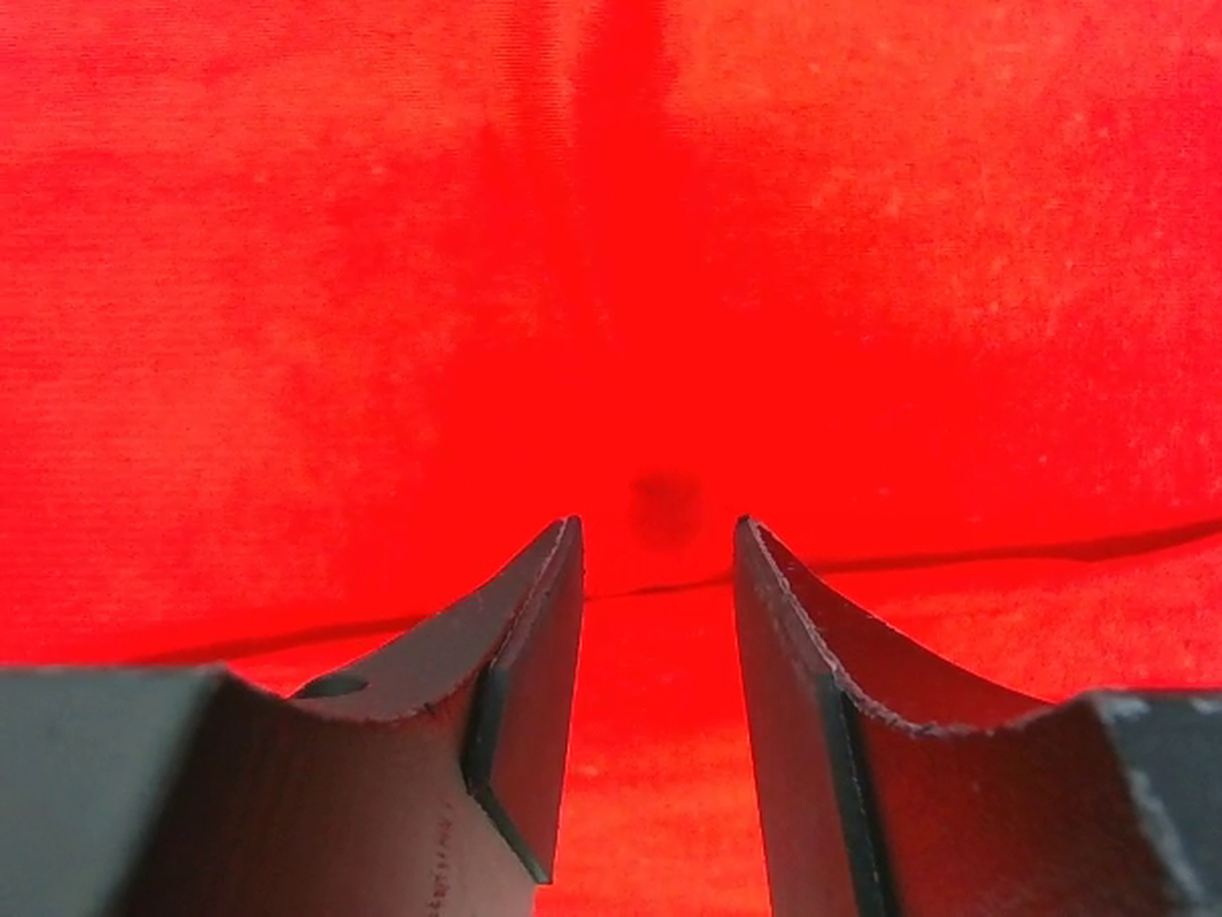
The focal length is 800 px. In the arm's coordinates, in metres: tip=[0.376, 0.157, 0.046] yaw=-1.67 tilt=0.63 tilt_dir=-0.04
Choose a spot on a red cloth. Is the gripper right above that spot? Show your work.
Red cloth: pixel (411, 255)
Where the gripper would land: (661, 492)
Error right in the image: about -0.051 m
Error up in the image: about 0.052 m
Image right, in the arm's axes = (cos(yaw), sin(yaw)) = (cos(-1.67), sin(-1.67)) = (-0.099, -0.995)
Image up, in the arm's axes = (-sin(yaw), cos(yaw)) = (0.995, -0.099)
Move = error right * image right + error up * image up = -0.051 * (-0.099, -0.995) + 0.052 * (0.995, -0.099) = (0.057, 0.046) m
Target = tip + move = (0.376, 0.157) + (0.057, 0.046) = (0.433, 0.203) m
Length of the move = sqrt(0.057^2 + 0.046^2) = 0.073 m
Lined up (within 0.02 m)? 0.073 >= 0.02, so no
